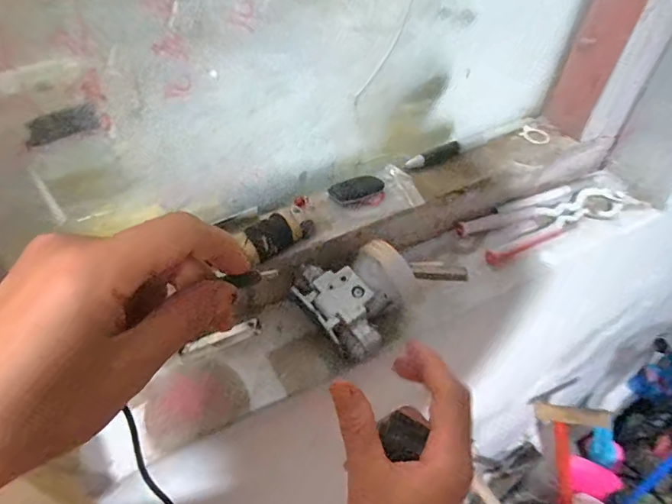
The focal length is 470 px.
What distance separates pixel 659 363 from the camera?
4.348 feet

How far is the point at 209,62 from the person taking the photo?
0.254 meters

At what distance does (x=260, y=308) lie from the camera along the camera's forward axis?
0.341 m

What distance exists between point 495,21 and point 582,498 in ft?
2.792

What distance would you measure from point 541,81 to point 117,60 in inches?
13.69

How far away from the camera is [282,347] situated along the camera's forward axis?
1.084 feet

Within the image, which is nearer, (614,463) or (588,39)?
(588,39)

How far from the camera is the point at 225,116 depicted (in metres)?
0.282

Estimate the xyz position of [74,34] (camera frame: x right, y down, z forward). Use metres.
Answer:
(-0.119, -0.099, 0.215)

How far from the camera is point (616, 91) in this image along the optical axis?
40.2 centimetres

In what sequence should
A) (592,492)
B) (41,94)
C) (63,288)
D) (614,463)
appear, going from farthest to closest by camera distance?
(614,463) > (592,492) > (41,94) > (63,288)

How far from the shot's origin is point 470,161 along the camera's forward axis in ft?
1.306

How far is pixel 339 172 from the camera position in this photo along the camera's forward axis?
364 millimetres

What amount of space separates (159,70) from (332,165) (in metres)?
0.146

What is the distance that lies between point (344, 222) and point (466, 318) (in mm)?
124

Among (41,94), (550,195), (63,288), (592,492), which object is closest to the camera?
(63,288)

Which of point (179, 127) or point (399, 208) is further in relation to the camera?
point (399, 208)

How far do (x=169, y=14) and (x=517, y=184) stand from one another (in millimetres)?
305

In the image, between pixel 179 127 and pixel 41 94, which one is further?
pixel 179 127

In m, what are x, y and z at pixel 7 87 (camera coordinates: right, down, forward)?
(-0.152, -0.076, 0.218)

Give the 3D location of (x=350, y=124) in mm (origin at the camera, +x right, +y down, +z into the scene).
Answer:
(10, -92, 339)

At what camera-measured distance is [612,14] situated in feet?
1.200

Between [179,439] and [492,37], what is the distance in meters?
0.353
